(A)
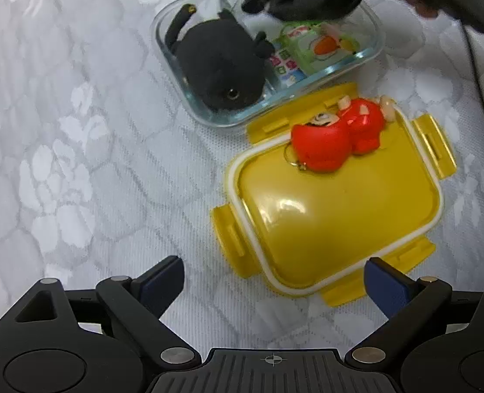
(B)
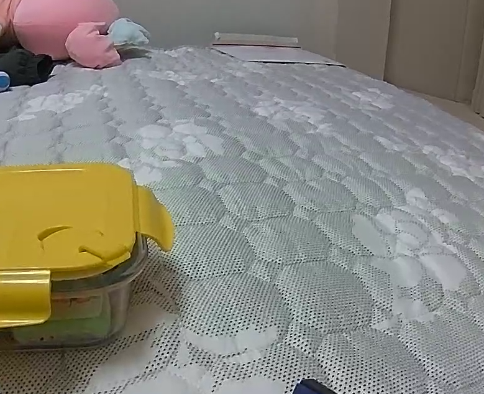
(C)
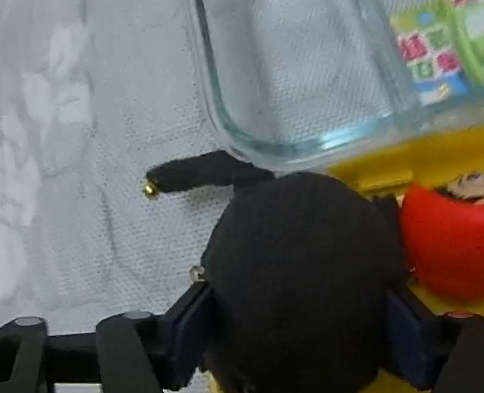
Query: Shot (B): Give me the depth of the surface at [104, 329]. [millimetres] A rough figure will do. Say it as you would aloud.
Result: two hundred thirty-seven millimetres
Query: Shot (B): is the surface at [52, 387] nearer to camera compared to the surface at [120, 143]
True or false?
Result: true
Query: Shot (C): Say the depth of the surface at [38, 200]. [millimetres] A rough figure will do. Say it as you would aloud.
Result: two hundred sixty-three millimetres
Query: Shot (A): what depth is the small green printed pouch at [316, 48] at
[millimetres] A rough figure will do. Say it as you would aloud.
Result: two hundred seventy millimetres
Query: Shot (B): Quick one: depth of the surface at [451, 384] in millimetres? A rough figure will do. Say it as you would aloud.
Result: two hundred thirty-eight millimetres
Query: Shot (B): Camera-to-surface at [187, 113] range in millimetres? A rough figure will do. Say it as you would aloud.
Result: six hundred sixty-seven millimetres
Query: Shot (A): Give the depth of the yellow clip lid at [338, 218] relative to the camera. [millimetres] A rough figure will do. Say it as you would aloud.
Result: two hundred seventy-four millimetres
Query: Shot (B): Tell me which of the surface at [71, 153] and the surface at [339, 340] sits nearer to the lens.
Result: the surface at [339, 340]
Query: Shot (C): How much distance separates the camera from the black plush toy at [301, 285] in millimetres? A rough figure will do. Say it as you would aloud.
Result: one hundred twenty-five millimetres
